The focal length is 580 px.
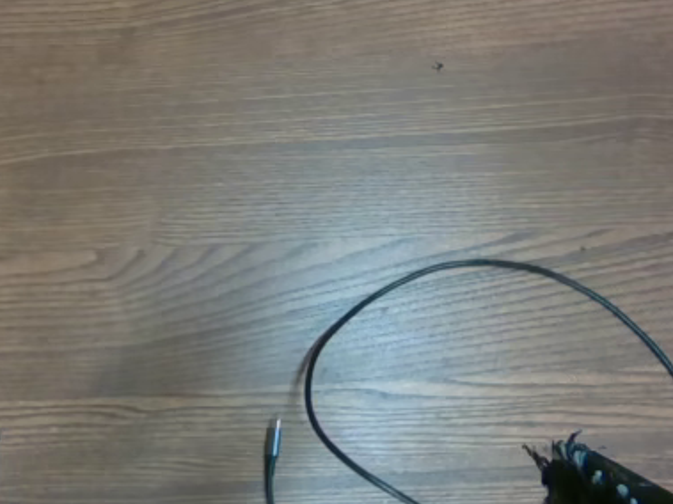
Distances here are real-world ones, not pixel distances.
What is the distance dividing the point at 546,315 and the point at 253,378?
252 mm

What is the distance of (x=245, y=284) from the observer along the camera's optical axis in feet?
1.576

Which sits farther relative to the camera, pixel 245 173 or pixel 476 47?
pixel 476 47

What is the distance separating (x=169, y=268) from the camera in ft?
1.561

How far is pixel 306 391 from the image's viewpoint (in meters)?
0.466

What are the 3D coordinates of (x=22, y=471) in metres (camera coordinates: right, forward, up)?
(-0.249, 0.427, -0.174)

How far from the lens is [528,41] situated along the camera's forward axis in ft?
1.837

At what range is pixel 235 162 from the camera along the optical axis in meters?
0.503

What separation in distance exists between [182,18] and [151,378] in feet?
1.076

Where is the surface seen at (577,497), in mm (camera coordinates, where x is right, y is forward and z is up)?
(36, 90, -37)

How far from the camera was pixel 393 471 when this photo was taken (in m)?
0.462

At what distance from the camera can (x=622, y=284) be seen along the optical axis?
51.8 cm

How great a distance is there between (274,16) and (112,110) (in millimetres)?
173

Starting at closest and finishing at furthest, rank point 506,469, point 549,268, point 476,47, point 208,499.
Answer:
point 208,499
point 506,469
point 549,268
point 476,47

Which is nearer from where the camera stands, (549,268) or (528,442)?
(528,442)

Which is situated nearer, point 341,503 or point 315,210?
point 341,503

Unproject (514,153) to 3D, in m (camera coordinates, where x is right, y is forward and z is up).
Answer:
(0.156, 0.534, 0.087)

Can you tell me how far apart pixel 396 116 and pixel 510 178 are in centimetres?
11.4

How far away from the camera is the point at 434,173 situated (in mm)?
521

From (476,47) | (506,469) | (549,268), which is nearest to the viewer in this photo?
(506,469)

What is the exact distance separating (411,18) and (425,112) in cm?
9.5

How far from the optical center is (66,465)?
0.432 m

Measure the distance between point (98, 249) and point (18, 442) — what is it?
6.62 inches
